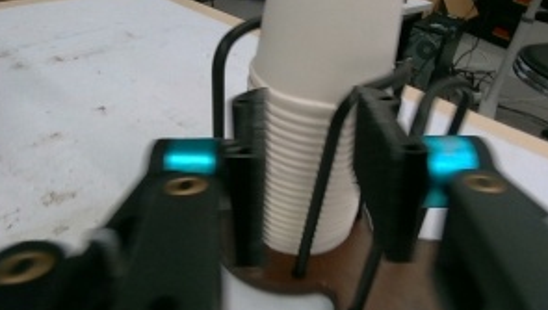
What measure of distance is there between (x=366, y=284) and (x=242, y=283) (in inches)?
2.98

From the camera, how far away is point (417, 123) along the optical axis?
0.478 ft

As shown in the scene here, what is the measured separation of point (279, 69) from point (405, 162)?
117mm

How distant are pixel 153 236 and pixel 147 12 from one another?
58.0 cm

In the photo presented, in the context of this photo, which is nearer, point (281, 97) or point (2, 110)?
point (281, 97)

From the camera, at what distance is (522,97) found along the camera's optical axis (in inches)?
75.32

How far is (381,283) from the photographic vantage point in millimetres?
231

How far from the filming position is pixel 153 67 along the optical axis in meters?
0.440

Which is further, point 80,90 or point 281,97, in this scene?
point 80,90

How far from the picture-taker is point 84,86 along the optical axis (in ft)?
1.295

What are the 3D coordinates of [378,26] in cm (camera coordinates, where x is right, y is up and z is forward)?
(4.4, 5.5, 17.0)

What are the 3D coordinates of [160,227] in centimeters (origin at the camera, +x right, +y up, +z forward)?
(-1.8, -1.1, 6.3)

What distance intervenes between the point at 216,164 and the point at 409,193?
4.0 cm

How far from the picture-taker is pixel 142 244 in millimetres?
60

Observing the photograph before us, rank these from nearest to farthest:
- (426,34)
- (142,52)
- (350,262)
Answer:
(350,262)
(142,52)
(426,34)

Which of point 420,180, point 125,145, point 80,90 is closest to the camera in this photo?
point 420,180

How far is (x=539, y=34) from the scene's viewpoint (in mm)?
1525

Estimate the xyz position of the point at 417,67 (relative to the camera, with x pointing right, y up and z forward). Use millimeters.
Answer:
(597, 364, 1663)

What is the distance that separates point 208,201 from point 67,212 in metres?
0.233

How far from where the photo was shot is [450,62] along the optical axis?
5.838ft

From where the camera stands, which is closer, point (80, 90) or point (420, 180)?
point (420, 180)

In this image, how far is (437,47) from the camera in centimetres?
159.4

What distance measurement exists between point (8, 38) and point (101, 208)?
321 millimetres
